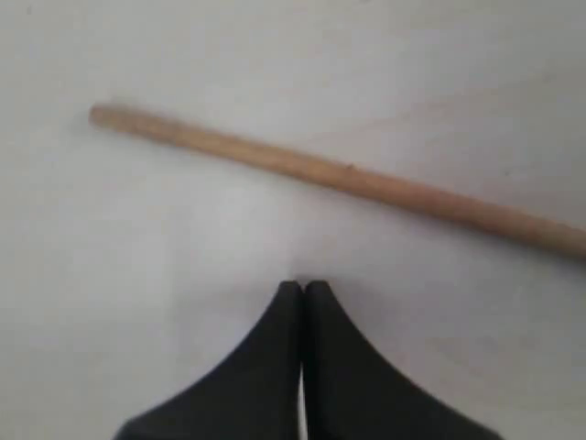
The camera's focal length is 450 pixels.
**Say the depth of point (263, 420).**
roughly 5.8 cm

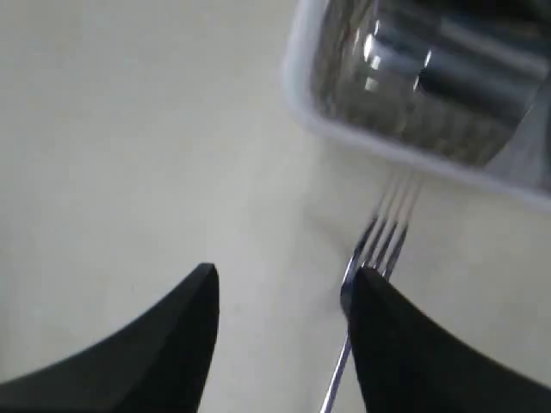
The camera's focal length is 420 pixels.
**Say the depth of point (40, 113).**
roughly 27.2 cm

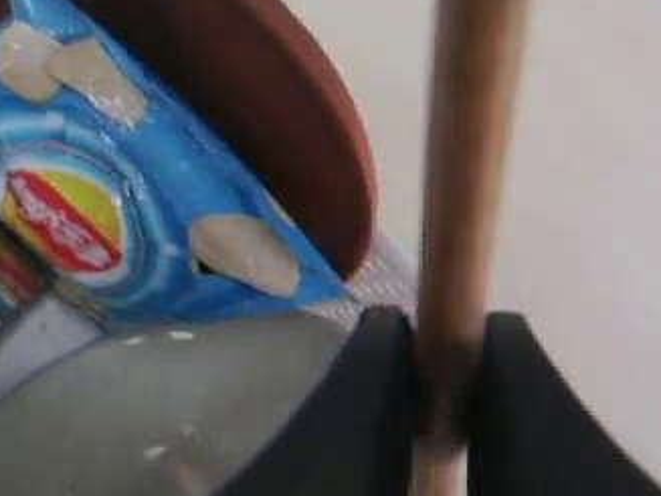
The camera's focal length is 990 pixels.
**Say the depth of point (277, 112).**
roughly 27.9 cm

